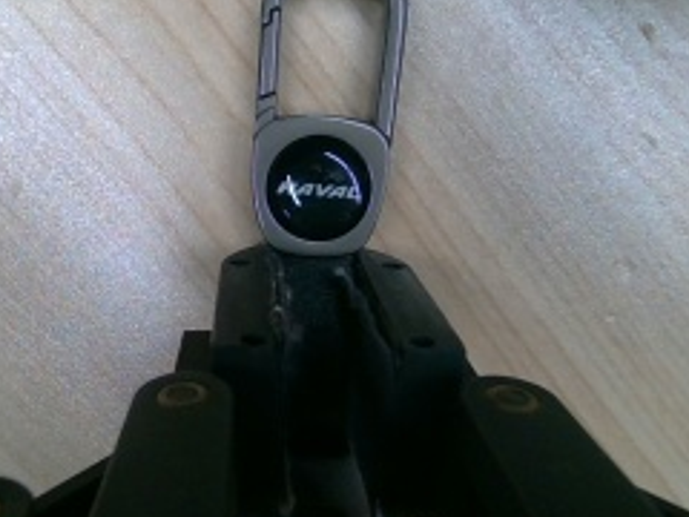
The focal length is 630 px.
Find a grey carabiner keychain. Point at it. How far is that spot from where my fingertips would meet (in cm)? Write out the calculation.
Where the fingertips would meet: at (306, 314), depth ≈ 11.2 cm
Grey carabiner keychain: at (320, 153), depth ≈ 8.1 cm
Ahead = object depth - fingertip depth = 8.1 - 11.2 = -3.1 cm
Right of the fingertips ≈ -0.1 cm
Down from the fingertips ≈ -2.3 cm
Distance = sqrt(ahead^2 + right^2 + down^2) = sqrt((-3.1)^2 + (-0.1)^2 + (-2.3)^2) = 3.9 cm
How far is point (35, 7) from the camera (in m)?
0.097
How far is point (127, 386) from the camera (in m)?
0.114
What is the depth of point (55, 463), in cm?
11.8
